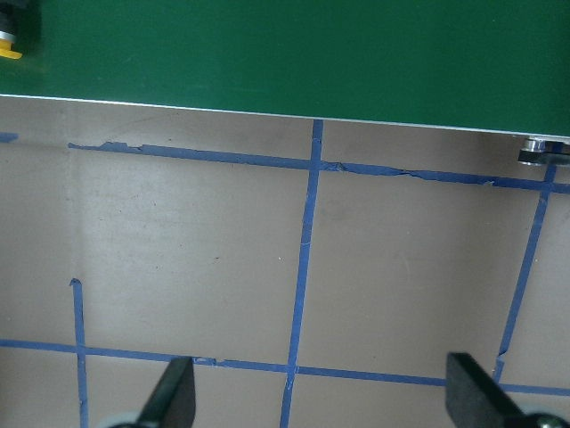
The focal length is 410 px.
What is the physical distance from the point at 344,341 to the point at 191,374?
35.7cm

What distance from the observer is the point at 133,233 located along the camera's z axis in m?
0.442

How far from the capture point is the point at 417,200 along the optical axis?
1.399 ft

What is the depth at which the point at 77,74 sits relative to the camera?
0.329m

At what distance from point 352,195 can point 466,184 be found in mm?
116

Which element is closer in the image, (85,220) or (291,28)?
(291,28)

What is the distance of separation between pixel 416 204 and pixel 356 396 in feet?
0.783

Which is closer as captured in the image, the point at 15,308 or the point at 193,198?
the point at 193,198

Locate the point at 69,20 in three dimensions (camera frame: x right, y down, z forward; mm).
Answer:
(-168, -149, 319)

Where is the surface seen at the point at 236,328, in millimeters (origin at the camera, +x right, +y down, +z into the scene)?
(-57, 130, 469)

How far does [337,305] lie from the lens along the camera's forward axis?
0.459 metres

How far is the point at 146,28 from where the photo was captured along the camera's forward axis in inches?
12.59

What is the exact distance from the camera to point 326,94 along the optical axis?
1.081 feet

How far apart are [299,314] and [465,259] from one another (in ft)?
0.618

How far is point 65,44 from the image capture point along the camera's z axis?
1.061 ft

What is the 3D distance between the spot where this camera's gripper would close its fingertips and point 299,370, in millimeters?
345

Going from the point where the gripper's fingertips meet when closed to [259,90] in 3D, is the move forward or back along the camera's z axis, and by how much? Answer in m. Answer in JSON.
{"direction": "forward", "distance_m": 0.169}

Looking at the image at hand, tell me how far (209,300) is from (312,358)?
0.445ft

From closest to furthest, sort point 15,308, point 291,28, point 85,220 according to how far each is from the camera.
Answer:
1. point 291,28
2. point 85,220
3. point 15,308

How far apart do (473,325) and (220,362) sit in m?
0.290

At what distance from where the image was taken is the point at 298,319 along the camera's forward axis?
1.524ft

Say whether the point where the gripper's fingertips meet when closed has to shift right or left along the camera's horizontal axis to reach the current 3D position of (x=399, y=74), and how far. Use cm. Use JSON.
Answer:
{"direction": "right", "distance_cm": 7.7}

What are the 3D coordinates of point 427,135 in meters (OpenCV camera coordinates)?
(0.139, -0.078, 0.409)

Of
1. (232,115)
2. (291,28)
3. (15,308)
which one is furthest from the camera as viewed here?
(15,308)

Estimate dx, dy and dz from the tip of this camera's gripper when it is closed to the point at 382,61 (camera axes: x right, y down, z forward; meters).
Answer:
(0.063, -0.177, 0.163)

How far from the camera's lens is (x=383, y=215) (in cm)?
43.2

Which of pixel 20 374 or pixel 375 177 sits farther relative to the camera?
pixel 20 374
